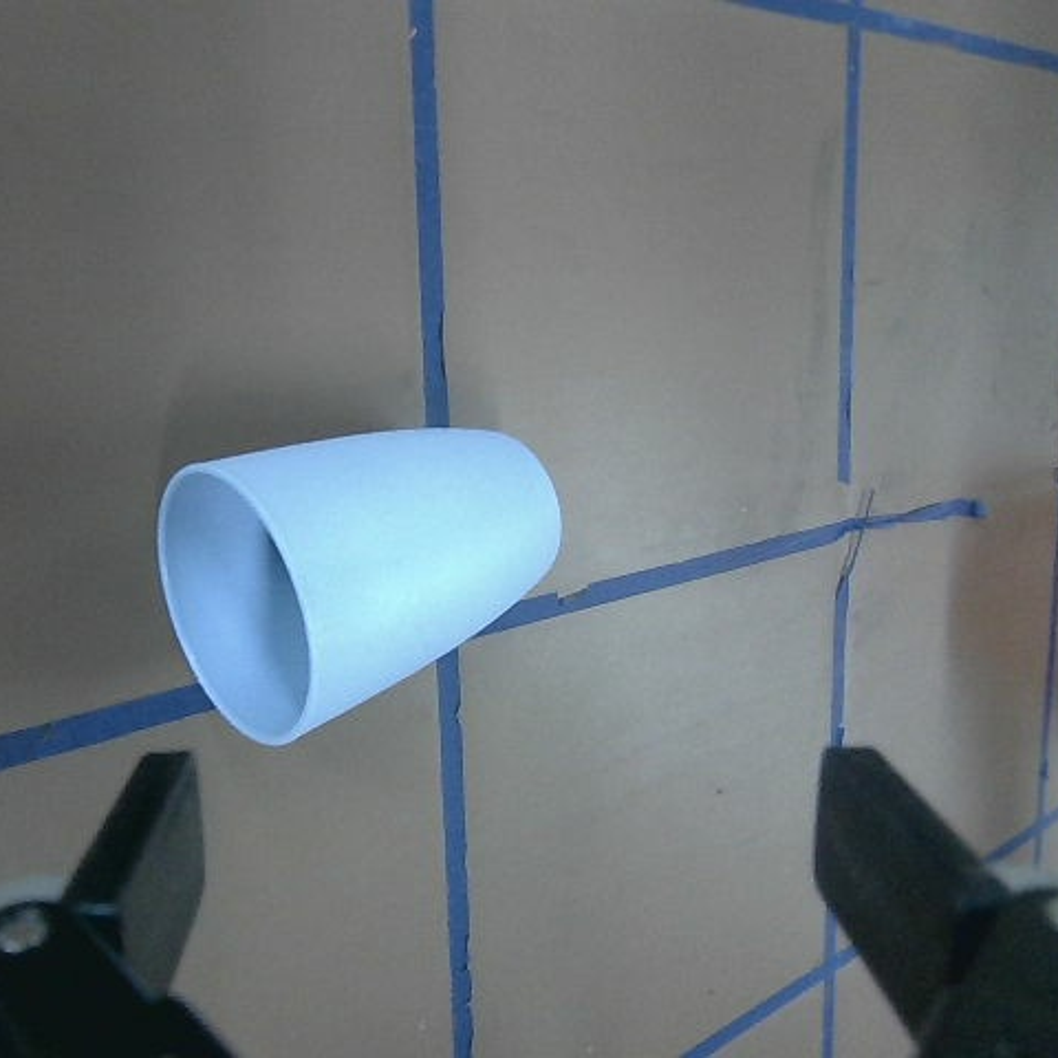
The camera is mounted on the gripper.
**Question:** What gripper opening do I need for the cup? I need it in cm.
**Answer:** Best guess: 7.1cm.

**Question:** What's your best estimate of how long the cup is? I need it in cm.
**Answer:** 12.2cm or so.

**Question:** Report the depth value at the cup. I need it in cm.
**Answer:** It's about 26.4cm away.

